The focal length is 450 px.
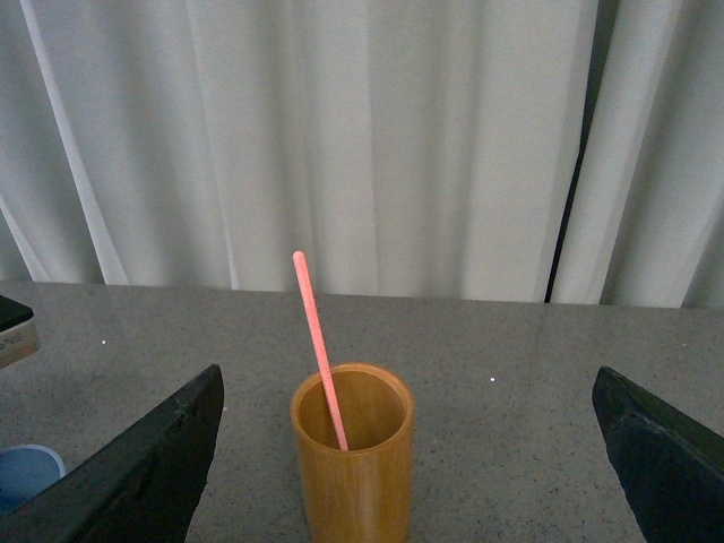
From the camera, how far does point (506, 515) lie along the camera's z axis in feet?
1.166

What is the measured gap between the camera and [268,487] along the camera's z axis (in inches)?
14.94

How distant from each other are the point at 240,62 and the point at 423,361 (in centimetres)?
39.4

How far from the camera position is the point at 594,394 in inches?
3.97

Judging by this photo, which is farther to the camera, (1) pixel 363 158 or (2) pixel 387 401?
(1) pixel 363 158

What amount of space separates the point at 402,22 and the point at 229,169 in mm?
263

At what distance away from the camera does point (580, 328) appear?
568 mm

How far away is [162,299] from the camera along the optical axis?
64.0 cm

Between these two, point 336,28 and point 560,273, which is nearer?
point 336,28

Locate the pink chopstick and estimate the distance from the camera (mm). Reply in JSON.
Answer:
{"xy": [319, 352], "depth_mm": 306}

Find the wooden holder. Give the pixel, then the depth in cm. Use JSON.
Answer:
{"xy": [353, 481], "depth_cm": 26.6}

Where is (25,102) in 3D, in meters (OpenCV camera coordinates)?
(-0.428, -0.222, 0.565)

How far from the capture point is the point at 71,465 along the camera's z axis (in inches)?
15.88

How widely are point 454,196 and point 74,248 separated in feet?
1.836

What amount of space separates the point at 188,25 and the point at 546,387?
561mm

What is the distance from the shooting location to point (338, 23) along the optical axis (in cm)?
46.8

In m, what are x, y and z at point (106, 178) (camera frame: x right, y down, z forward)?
(-0.334, -0.129, 0.583)

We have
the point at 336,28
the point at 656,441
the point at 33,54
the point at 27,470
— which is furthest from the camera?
the point at 33,54

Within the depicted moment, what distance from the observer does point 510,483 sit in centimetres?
38.0
